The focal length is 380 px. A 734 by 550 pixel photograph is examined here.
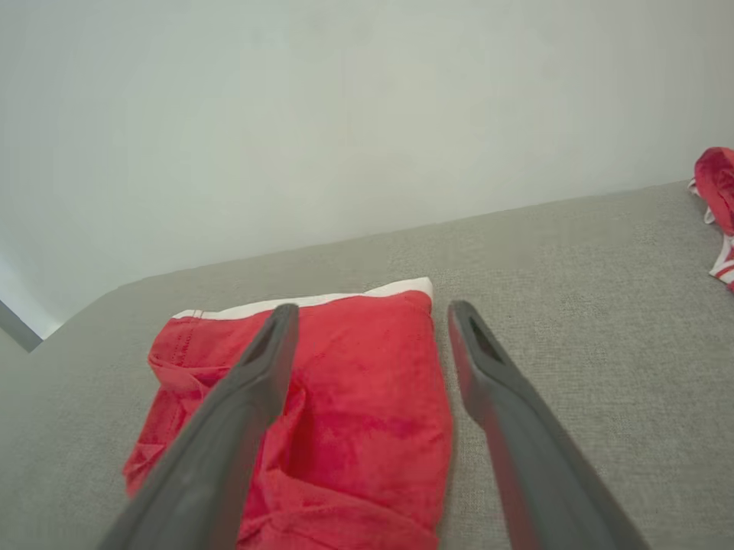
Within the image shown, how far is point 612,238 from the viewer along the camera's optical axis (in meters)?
0.295

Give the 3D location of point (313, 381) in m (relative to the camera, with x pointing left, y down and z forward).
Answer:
(0.029, 0.058, 0.203)

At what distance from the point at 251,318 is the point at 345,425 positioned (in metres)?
0.105

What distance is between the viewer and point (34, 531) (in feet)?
0.748

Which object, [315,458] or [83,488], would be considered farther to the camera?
[83,488]

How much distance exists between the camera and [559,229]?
33.6 centimetres

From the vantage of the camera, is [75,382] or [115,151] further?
[115,151]

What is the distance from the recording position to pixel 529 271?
0.292 m

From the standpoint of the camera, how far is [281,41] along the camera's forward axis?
0.528 meters

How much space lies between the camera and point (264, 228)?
692mm

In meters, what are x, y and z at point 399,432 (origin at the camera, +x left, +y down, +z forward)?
(-0.016, 0.076, 0.176)

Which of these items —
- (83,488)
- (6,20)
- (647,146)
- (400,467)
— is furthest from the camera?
(6,20)

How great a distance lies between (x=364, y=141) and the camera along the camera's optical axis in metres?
0.566

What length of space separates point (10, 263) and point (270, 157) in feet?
2.638

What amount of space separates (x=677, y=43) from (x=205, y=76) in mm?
609

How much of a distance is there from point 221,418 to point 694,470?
0.189 meters

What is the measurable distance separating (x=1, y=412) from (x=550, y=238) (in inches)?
21.51

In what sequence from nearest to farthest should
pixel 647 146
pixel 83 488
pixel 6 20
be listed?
pixel 83 488
pixel 647 146
pixel 6 20

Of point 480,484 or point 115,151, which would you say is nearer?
point 480,484

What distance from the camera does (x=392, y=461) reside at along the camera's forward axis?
0.166m

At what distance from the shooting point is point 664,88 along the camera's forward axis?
43.5cm

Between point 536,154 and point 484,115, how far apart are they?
88 millimetres

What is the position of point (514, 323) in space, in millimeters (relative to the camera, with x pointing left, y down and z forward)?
(-99, 32, 246)
